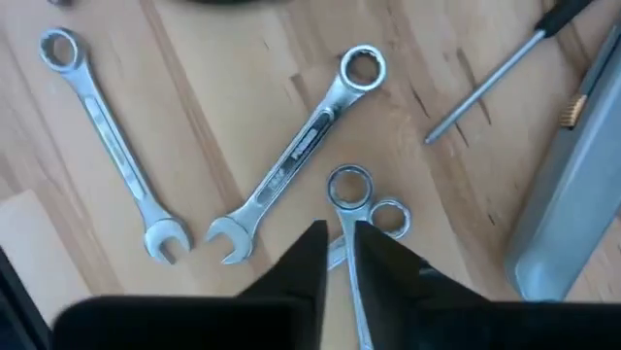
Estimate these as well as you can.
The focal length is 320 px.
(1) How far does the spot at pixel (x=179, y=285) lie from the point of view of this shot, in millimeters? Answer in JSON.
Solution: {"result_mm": 166}
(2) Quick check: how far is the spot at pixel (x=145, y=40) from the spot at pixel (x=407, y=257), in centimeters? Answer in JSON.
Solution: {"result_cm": 14.9}
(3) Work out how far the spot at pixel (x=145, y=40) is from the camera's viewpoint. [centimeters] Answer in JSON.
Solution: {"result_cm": 14.6}
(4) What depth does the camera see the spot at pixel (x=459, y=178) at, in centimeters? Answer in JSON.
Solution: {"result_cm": 14.3}
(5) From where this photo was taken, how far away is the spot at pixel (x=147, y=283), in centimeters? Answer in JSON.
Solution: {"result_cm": 16.8}
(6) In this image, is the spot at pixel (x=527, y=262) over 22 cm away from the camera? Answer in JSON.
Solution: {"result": false}
